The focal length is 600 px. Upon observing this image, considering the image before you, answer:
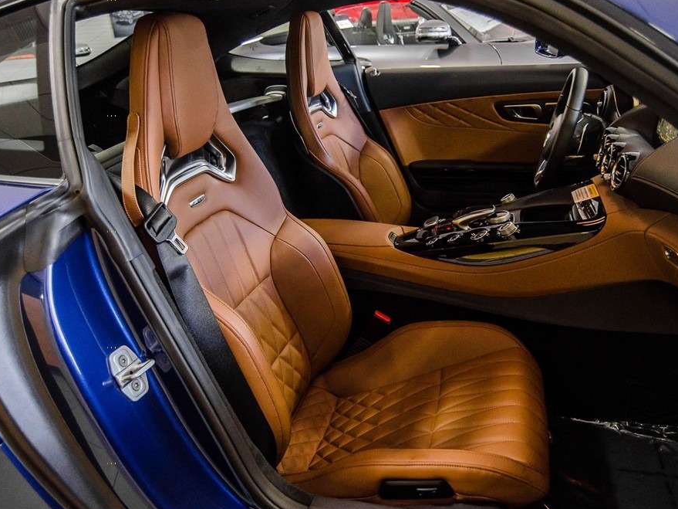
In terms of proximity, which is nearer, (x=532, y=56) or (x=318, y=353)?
(x=318, y=353)

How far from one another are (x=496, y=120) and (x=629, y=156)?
51.9 inches

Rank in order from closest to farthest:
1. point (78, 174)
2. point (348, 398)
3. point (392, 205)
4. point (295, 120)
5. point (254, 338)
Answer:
point (78, 174), point (254, 338), point (348, 398), point (295, 120), point (392, 205)

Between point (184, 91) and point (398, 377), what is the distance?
823 mm

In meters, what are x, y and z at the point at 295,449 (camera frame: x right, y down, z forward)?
(-0.10, 0.44, 1.37)

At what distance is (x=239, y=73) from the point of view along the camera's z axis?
242cm

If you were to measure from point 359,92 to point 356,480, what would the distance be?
1935 millimetres

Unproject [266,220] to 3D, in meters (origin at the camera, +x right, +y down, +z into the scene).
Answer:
(-0.17, -0.08, 1.42)

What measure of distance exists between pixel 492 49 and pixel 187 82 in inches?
78.4

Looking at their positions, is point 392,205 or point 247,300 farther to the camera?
point 392,205

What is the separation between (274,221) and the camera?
4.72 ft

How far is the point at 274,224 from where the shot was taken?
144 centimetres

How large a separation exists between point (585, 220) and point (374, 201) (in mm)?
1189

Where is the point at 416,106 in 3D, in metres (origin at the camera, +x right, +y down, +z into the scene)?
(0.35, -0.67, 2.71)

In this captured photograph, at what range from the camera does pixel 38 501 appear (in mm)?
874

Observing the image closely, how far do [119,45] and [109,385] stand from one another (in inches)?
32.6

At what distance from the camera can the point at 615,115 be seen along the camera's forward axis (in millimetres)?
2014

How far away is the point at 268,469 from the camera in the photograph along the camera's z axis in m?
1.14

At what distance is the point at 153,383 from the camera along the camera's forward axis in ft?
3.29

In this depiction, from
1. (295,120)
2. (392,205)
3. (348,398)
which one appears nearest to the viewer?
(348,398)

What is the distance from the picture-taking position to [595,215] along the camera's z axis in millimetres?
1357

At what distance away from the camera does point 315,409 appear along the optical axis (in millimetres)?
1462

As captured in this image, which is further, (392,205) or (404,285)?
(392,205)
